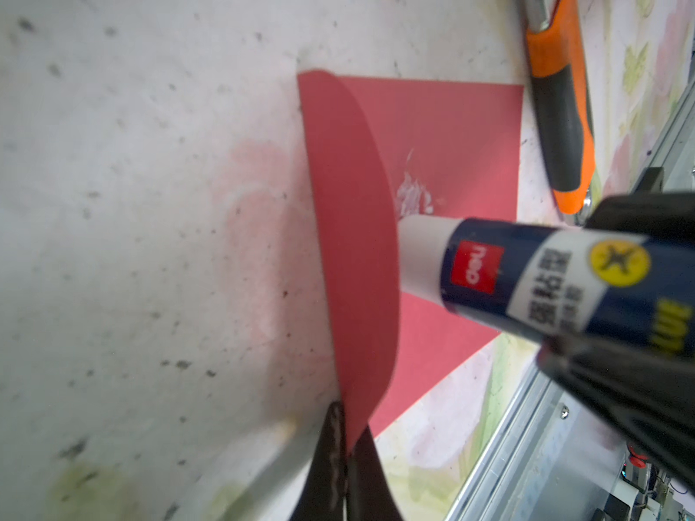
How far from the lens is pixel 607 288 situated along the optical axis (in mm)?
52

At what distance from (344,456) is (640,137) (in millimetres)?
339

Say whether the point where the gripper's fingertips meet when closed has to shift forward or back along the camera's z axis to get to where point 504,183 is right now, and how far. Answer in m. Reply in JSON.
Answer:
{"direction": "forward", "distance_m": 0.036}

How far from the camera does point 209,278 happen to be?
0.067 m

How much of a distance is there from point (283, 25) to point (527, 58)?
11.5 centimetres

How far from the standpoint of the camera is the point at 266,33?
6.3 cm

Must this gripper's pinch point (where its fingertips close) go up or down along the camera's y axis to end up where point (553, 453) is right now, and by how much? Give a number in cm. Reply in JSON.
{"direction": "down", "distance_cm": 10.1}

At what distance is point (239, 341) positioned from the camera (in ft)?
0.242

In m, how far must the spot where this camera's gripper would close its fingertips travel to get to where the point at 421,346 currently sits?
0.041

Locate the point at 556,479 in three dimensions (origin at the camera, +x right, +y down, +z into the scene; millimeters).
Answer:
(188, 184, 269)

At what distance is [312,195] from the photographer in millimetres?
77

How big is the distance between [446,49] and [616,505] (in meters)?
0.710

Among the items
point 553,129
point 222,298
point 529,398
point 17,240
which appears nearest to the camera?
point 17,240

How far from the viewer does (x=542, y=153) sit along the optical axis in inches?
5.91

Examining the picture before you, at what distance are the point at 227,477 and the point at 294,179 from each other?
3.00 inches

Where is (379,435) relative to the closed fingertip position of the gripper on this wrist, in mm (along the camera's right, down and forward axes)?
(13, 15, 19)

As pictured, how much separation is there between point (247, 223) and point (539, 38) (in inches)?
5.20

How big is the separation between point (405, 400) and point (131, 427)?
0.303 feet

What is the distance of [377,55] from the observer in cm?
8.1

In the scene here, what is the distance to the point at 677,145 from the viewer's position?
1.095 feet

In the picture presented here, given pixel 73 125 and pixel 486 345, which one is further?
pixel 486 345

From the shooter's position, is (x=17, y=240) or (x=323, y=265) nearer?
(x=17, y=240)

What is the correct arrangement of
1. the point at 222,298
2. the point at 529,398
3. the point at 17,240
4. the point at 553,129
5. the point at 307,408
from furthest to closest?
1. the point at 529,398
2. the point at 553,129
3. the point at 307,408
4. the point at 222,298
5. the point at 17,240

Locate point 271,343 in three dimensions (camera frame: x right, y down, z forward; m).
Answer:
(-0.020, 0.021, 0.079)

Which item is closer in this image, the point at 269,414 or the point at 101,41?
the point at 101,41

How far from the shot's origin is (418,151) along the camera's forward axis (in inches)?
3.80

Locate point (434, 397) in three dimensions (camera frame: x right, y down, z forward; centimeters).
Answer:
(3.9, 5.8, 13.3)
